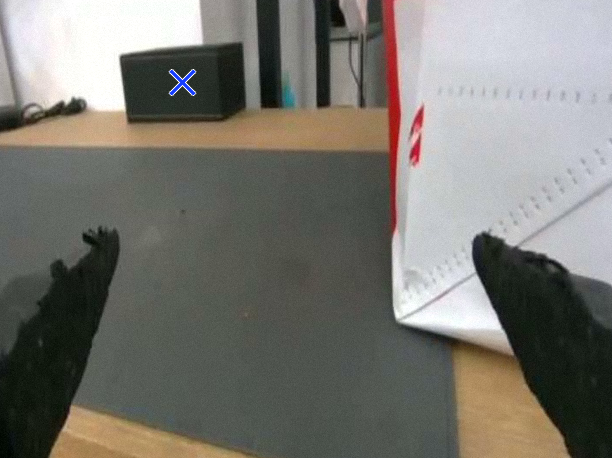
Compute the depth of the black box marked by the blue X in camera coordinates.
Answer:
about 75.0 cm
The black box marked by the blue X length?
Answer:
about 23.1 cm
